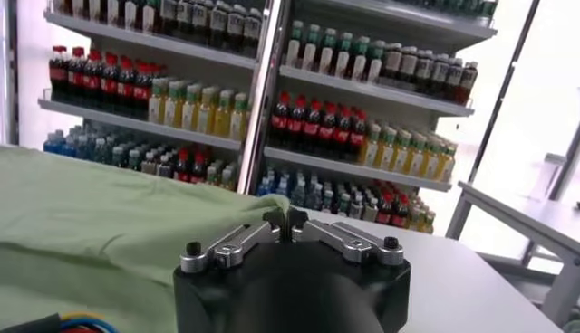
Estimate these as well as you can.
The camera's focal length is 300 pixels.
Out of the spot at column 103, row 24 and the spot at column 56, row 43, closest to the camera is the spot at column 103, row 24.
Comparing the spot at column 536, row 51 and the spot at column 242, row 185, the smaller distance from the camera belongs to the spot at column 242, row 185.
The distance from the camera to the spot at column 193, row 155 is 1.43m.
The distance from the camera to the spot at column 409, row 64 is 1.32m.
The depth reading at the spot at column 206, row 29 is 1.30m.
